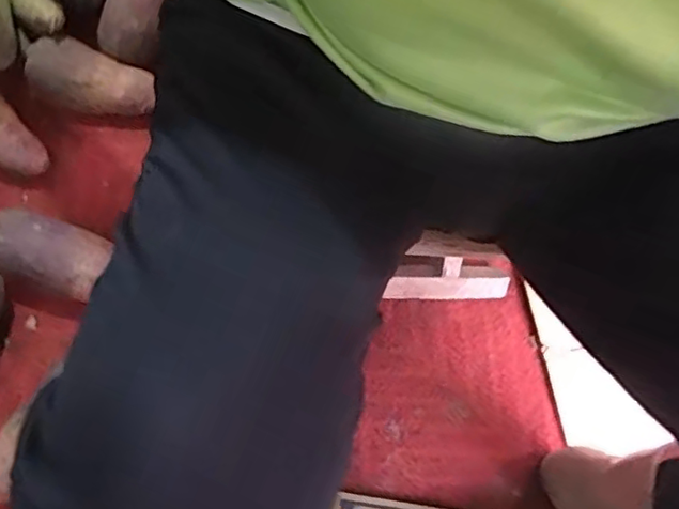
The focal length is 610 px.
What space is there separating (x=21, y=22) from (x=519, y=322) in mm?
643

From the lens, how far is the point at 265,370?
22.9cm

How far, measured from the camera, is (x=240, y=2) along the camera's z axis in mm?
344

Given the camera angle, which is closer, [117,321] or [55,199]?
[117,321]

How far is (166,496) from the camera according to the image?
20.1 centimetres

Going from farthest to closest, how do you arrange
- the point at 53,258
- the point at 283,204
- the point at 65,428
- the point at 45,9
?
the point at 45,9
the point at 53,258
the point at 283,204
the point at 65,428

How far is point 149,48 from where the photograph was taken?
678mm

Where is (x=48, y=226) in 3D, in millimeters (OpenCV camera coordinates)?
(-293, -30, 581)

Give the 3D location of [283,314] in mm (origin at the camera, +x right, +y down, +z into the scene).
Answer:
(-23, 24, 242)

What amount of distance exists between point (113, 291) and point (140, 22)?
0.522 meters

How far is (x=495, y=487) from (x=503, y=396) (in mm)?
94

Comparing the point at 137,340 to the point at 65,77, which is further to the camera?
the point at 65,77

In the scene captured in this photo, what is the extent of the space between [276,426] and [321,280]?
0.066 meters

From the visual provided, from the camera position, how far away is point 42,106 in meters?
0.688

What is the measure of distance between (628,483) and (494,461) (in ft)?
0.427

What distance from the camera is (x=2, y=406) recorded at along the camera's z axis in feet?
1.894

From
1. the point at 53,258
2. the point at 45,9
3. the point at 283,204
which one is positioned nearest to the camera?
the point at 283,204

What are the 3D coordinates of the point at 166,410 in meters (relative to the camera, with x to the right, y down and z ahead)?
(-0.063, 0.057, 0.215)

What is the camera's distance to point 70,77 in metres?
0.647

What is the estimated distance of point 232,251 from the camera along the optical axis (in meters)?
0.245

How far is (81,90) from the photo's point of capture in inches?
25.77

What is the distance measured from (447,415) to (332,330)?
445 millimetres

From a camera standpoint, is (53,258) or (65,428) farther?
(53,258)
